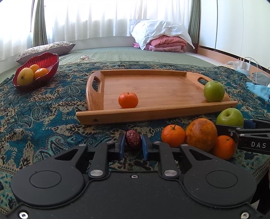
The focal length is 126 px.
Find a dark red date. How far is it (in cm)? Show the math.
Location: (133, 139)
Edge pixels: (132, 129), (134, 150)
Size in pixels = √((134 − 132)² + (150 − 129)²) = 21 px
True size ≈ 2.4 cm
Depth = focal length × true size / size in pixels = 126 × 2.4 / 21 = 14.4 cm
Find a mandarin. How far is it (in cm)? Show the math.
Location: (128, 100)
Edge pixels: (118, 100), (138, 99)
Size in pixels = √((138 − 118)² + (100 − 99)²) = 20 px
True size ≈ 3.7 cm
Depth = focal length × true size / size in pixels = 126 × 3.7 / 20 = 23.3 cm
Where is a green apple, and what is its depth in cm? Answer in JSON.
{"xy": [214, 91], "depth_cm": 25.2}
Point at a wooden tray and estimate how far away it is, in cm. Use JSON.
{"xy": [151, 114], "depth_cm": 21.1}
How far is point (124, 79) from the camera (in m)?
0.380
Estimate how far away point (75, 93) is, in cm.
29.6
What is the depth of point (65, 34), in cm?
130.9
